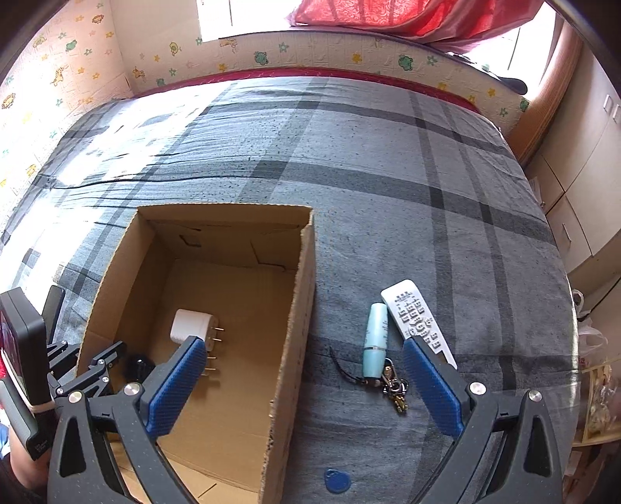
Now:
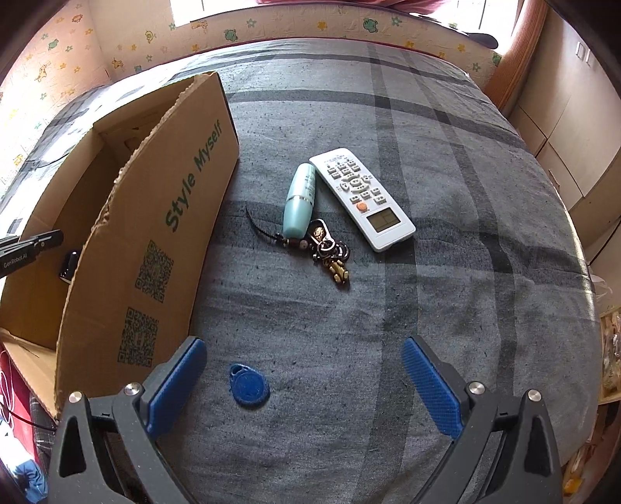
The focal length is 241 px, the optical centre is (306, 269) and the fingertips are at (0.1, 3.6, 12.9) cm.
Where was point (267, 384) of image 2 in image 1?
[350, 479]
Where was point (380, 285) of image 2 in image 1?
[426, 412]
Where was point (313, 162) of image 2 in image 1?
[385, 299]
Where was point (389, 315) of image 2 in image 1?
[429, 432]
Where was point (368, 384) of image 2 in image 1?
[411, 472]
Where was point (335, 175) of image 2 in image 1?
[405, 319]
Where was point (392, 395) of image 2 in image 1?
[423, 477]
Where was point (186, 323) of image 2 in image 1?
[287, 444]
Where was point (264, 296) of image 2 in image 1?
[349, 425]
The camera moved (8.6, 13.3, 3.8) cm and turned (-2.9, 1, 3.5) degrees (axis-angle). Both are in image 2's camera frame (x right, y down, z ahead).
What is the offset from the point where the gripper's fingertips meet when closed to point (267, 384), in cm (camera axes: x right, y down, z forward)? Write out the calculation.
In image 1: (350, 479)
Lens distortion: too large to triangulate
Depth ≈ 15.4 cm
Right of the camera ≈ -2.8 cm
Down from the camera ≈ 8.1 cm
From the fingertips = (right, down, depth) - fingertips = (-2.8, 8.1, 15.4) - (0.1, 3.6, 12.9) = (-2.9, 4.5, 2.5) cm
Between the fingers? no
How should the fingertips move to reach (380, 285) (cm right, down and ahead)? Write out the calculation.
In image 1: (426, 412)
Lens distortion: too large to triangulate
Depth ≈ 18.8 cm
Right of the camera ≈ 6.0 cm
Down from the camera ≈ 1.3 cm
From the fingertips = (right, down, depth) - fingertips = (6.0, 1.3, 18.8) - (0.1, 3.6, 12.9) = (5.9, -2.3, 5.9) cm
Between the fingers? no
